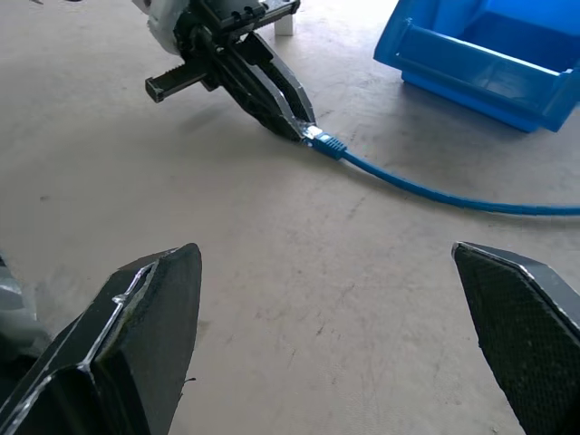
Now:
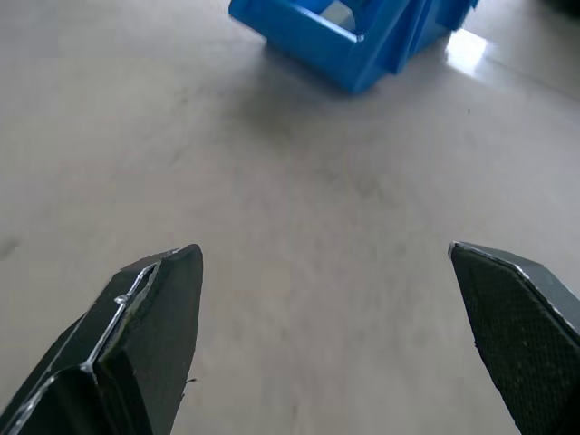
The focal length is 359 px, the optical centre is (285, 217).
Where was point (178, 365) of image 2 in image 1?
on the gripper
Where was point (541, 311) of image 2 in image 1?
on the gripper
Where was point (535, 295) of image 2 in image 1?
on the gripper
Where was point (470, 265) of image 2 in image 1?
on the gripper
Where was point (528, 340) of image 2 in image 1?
on the gripper
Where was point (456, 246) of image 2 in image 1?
on the gripper
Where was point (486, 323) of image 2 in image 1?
on the gripper
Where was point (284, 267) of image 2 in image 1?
hidden
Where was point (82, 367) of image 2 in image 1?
on the gripper
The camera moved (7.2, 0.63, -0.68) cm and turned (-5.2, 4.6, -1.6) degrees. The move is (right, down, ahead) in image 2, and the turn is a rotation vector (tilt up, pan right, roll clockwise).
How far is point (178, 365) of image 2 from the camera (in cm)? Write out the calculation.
Match in image 1: it moves with the camera, so can't triangulate
Estimated depth: about 8.0 cm
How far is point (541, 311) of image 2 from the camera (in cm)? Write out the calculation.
Match in image 1: it moves with the camera, so can't triangulate
Estimated depth: about 6.3 cm
